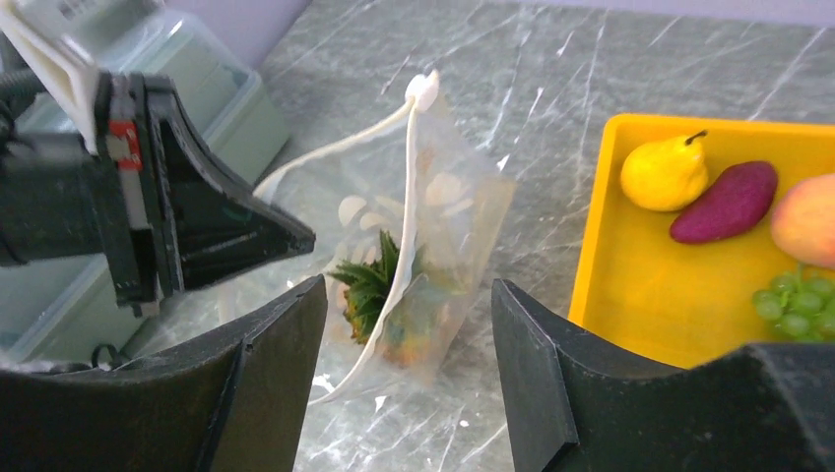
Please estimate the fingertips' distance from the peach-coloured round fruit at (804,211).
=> ~14.6 in
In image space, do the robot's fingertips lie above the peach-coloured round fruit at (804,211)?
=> no
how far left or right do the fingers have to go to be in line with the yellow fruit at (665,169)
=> right by 8.8 in
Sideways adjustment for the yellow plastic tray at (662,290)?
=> right by 9.0 in
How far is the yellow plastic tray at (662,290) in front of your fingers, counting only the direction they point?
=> ~5.4 in
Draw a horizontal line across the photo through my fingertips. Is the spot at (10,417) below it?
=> yes
